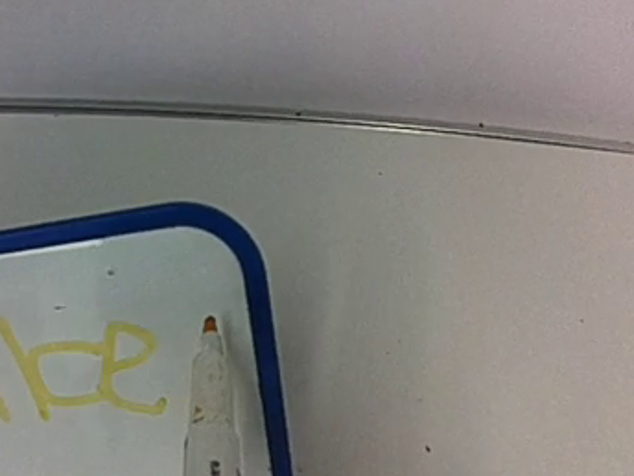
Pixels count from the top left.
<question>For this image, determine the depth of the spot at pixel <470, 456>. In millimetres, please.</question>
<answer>I'd estimate 303mm.</answer>
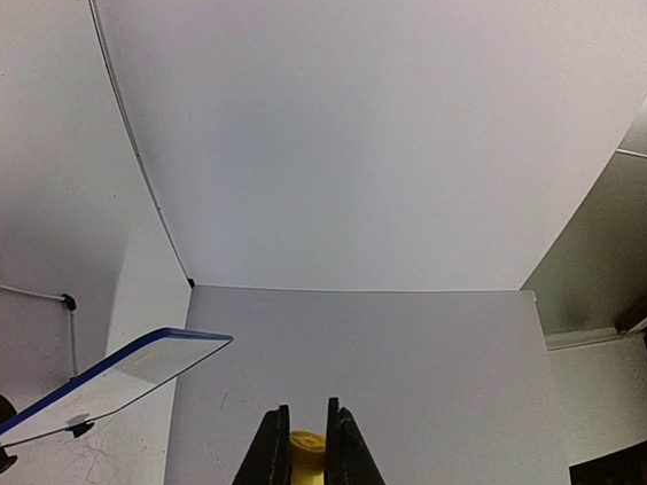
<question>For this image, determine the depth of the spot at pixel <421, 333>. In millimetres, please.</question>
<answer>I'd estimate 985mm.</answer>
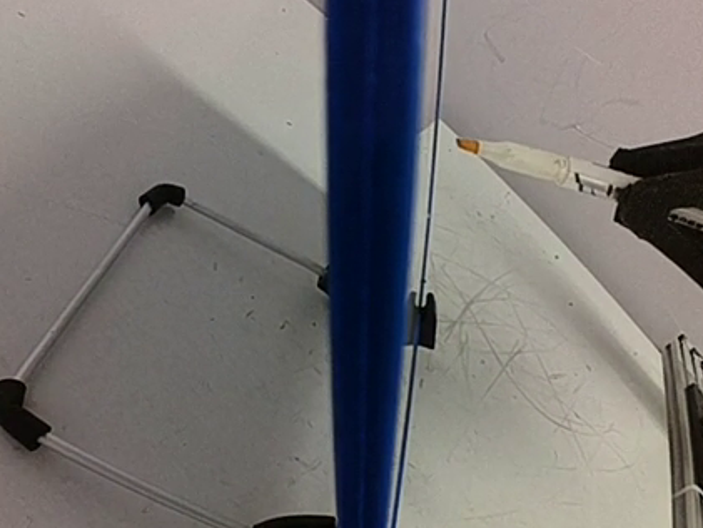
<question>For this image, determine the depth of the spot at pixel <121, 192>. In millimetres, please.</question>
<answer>I'd estimate 269mm.</answer>
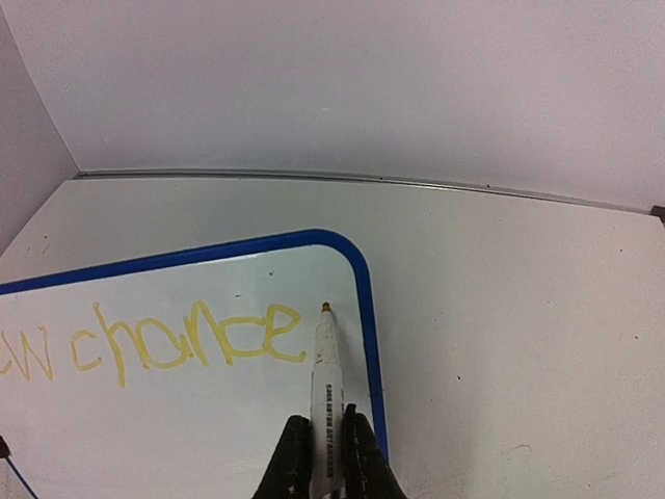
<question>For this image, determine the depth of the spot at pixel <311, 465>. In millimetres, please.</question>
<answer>I'd estimate 69mm.</answer>
